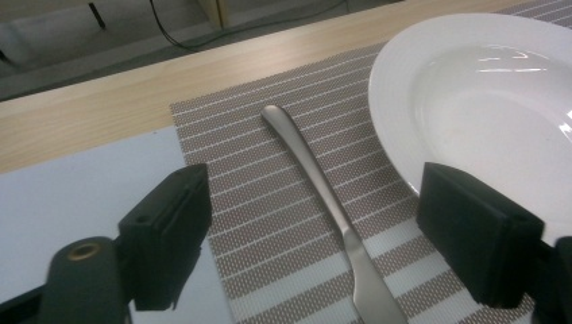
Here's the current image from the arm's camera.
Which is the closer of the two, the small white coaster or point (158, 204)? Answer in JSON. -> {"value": null}
Where in the image do you see a plate, and how far from the camera (in inches)? Answer in JSON. -> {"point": [472, 101], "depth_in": 8.7}
Point to the knife. Answer in JSON. -> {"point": [329, 200]}
How far is point (113, 46) to point (123, 127) (inches)? Answer in JSON. -> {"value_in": 48.2}
Camera-to-placemat near (256, 223) range (inches)? Answer in JSON. -> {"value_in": 6.9}
